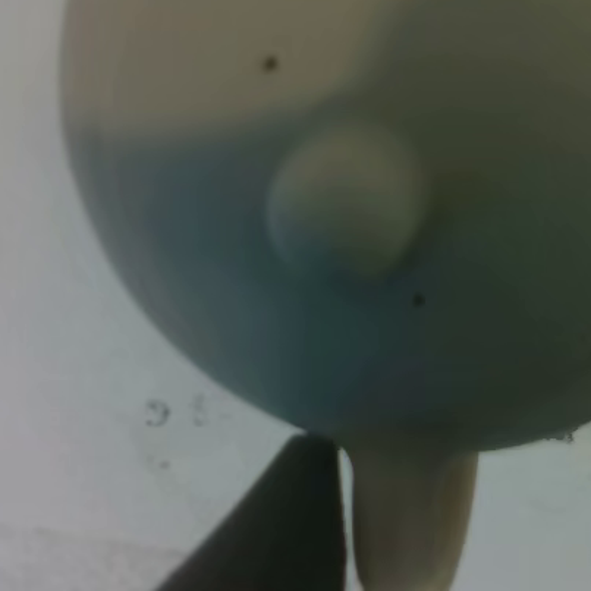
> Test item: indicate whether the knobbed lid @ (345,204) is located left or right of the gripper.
I'm going with left.
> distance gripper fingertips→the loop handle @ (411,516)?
Around 0.012 meters, I'd say.
